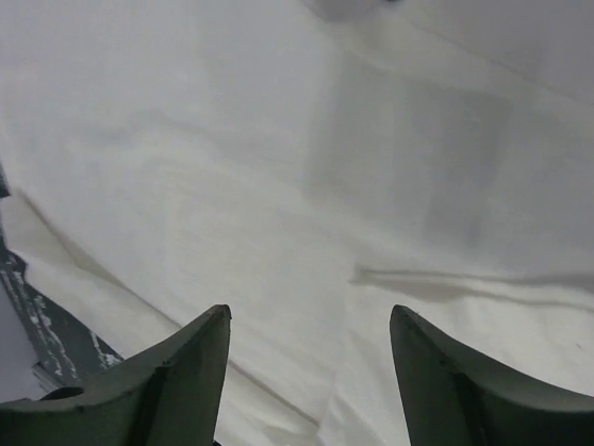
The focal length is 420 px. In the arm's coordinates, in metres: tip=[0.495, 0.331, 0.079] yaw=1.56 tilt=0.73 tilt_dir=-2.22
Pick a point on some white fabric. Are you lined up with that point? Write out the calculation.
White fabric: at (230, 151)
Spot straight below the gripper: (381, 257)
Offset right in the image: about -0.084 m
Offset up in the image: about 0.039 m
Image right, in the arm's axes = (cos(yaw), sin(yaw)) = (cos(1.56), sin(1.56)) = (0.011, 1.000)
Image up, in the arm's axes = (-sin(yaw), cos(yaw)) = (-1.000, 0.011)
Move = offset right * image right + offset up * image up = -0.084 * (0.011, 1.000) + 0.039 * (-1.000, 0.011) = (-0.040, -0.084) m
New position = tip + move = (0.495, 0.331) + (-0.040, -0.084) = (0.455, 0.247) m
Distance to move = sqrt((-0.040)^2 + (-0.084)^2) = 0.093 m
Lined up (within 0.02 m)? 0.093 >= 0.02, so no
